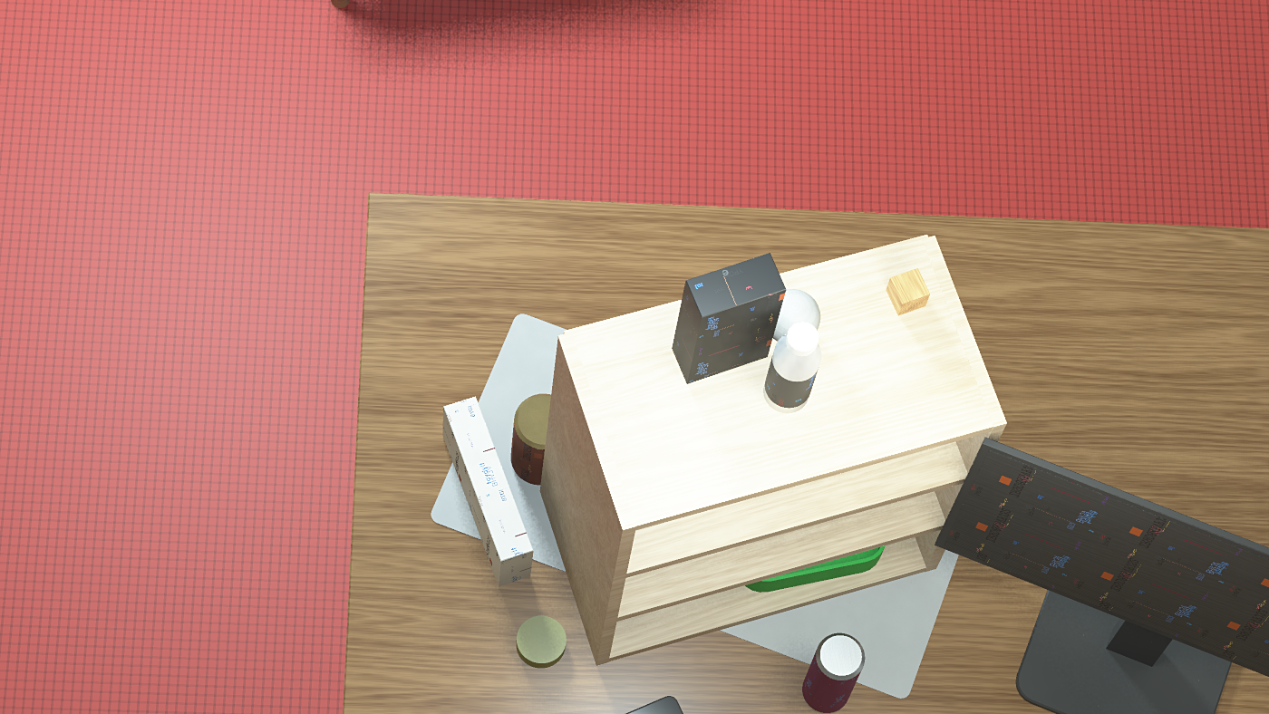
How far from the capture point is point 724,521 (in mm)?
3250

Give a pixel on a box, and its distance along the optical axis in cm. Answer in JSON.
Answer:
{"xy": [728, 318], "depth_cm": 302.1}

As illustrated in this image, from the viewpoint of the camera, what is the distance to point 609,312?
12.030 feet

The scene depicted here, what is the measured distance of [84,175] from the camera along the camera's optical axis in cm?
471.5

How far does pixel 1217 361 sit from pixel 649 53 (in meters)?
1.42

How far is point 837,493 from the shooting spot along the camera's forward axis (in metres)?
3.27

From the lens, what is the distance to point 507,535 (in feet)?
11.35

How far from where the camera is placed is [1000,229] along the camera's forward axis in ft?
12.28

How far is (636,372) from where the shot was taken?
3.15 meters

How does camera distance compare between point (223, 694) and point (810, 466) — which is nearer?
point (810, 466)

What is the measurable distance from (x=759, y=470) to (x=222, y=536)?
1572mm

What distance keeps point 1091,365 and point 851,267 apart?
57.6 centimetres

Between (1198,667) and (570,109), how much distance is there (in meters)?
1.64

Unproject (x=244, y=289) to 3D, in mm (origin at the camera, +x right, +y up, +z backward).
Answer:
(-575, 100, -4662)

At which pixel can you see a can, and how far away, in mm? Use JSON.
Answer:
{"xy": [833, 672], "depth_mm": 3376}

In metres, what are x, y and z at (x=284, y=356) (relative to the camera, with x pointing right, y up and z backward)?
(-0.513, 0.001, -4.625)

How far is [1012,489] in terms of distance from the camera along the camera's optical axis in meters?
3.22

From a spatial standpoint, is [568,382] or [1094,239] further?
[1094,239]

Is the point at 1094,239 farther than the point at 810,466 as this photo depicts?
Yes
